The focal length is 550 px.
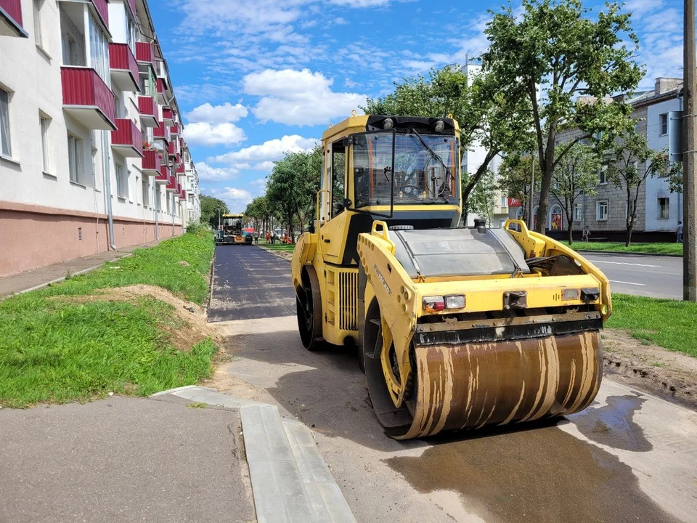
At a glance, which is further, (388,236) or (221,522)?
(388,236)

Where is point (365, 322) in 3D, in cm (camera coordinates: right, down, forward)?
(15, 54, 490)

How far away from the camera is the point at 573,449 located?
417cm

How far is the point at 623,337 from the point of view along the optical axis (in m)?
7.73

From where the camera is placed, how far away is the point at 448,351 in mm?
3977

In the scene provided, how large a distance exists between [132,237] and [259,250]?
17.2 m

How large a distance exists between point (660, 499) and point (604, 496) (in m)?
0.33

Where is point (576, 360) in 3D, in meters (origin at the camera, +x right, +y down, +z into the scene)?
(1.77, 0.77, 4.25)

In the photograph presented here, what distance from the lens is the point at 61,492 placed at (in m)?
2.99

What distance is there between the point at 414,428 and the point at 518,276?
1.69 metres

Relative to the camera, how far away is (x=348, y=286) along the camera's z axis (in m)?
6.38

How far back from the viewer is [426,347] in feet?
13.0

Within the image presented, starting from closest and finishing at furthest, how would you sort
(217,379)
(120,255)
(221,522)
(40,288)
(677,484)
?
(221,522), (677,484), (217,379), (40,288), (120,255)

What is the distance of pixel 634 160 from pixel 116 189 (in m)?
29.7

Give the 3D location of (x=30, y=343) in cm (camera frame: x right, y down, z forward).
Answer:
(-303, 79, 525)

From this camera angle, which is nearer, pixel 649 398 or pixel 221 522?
pixel 221 522

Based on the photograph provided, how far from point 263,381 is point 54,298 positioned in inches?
127

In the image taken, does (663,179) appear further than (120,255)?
Yes

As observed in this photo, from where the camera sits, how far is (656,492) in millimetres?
3512

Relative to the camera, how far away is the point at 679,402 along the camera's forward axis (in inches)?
208

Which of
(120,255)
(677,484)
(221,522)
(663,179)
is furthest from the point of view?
(663,179)

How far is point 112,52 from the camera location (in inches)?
814

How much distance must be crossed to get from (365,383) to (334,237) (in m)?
1.74
